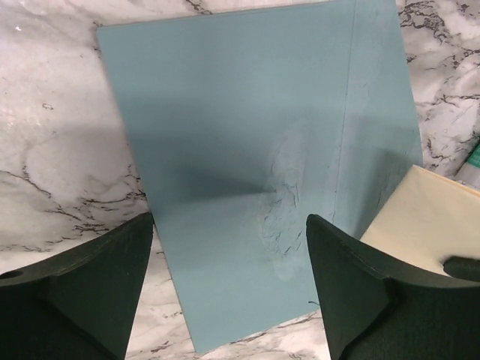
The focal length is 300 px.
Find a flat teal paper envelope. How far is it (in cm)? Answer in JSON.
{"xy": [256, 150], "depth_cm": 15.2}
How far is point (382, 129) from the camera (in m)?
0.173
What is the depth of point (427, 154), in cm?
19.6
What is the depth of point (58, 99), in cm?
11.4
